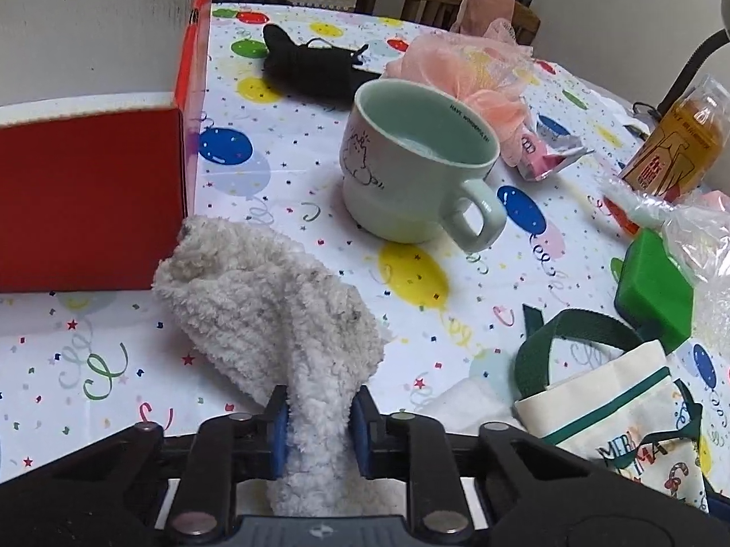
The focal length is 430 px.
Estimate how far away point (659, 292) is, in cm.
25.2
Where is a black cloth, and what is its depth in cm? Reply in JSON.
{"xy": [310, 65], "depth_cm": 31.4}
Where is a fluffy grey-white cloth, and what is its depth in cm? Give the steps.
Location: (261, 307)
Edges: (243, 392), (376, 318)
Size in pixels = √((376 - 243)² + (392 - 318)²) = 152 px
Real size ≈ 5.7 cm
Distance from the camera = focal length · real size / size in pixels = 430 · 5.7 / 152 = 16.1 cm
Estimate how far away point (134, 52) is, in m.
0.273
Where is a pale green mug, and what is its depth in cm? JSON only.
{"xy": [413, 163], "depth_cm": 20.1}
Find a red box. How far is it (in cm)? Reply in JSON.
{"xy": [31, 199], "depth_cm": 13.8}
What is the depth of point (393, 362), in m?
0.213
